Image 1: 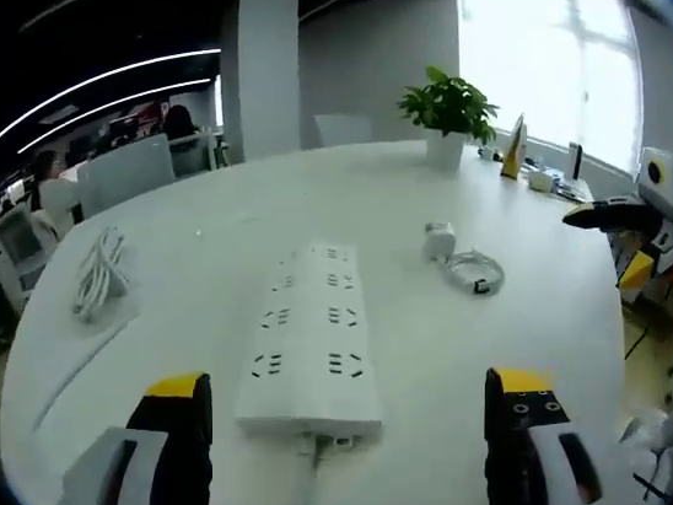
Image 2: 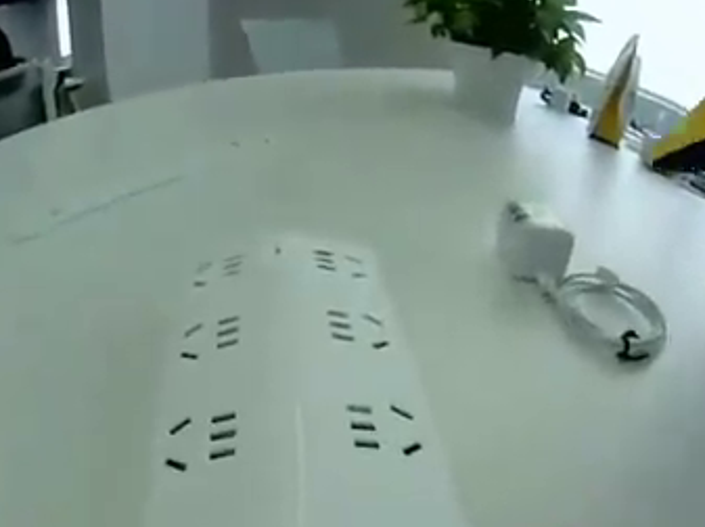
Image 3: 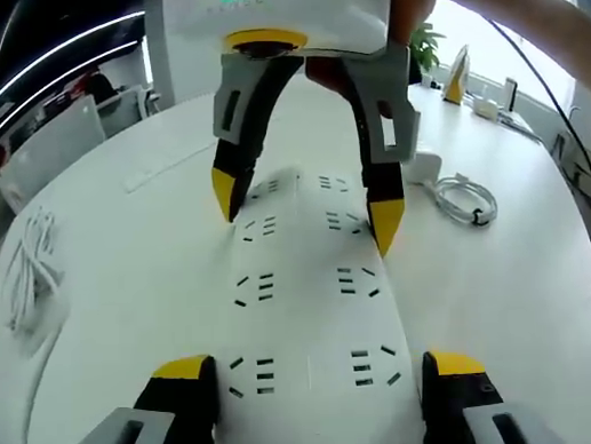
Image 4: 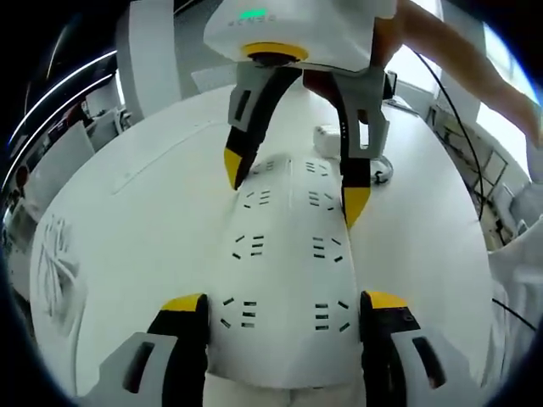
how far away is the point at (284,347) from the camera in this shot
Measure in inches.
2.7 inches
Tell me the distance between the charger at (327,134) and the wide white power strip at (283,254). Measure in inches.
7.0 inches
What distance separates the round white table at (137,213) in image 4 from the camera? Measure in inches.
7.1 inches
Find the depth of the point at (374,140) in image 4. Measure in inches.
3.9 inches
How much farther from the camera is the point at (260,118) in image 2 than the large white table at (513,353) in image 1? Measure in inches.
15.8 inches
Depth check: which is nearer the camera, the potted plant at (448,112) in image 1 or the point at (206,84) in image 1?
The potted plant at (448,112) in image 1
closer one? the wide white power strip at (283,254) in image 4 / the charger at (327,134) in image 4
The wide white power strip
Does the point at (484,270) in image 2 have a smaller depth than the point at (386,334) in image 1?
No
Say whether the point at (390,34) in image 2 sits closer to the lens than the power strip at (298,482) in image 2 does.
No
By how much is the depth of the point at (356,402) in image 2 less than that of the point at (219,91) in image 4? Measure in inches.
25.3 inches
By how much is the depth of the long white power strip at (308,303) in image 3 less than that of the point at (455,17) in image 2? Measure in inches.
24.4 inches
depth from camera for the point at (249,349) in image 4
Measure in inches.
2.7 inches
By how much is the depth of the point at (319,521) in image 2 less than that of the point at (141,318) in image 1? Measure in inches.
5.3 inches
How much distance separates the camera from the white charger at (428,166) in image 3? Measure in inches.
8.5 inches
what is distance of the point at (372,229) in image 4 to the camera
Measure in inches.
6.2 inches
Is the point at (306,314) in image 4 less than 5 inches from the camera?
Yes
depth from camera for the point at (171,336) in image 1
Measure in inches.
8.2 inches
